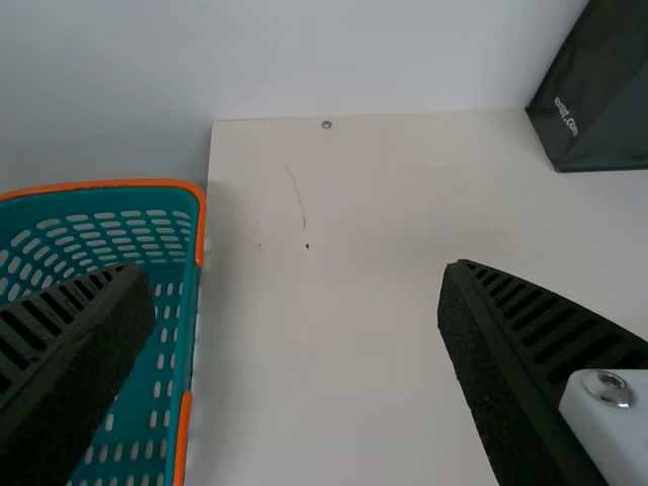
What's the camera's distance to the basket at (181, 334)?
The camera is 36 cm from the basket at (181, 334).

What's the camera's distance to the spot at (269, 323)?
The camera is 44 cm from the spot at (269, 323).

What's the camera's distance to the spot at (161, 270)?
The camera is 62 cm from the spot at (161, 270).

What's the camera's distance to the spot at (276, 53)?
The camera is 52 cm from the spot at (276, 53).

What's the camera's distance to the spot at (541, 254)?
The camera is 49 cm from the spot at (541, 254).

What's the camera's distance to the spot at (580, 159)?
The camera is 54 cm from the spot at (580, 159).

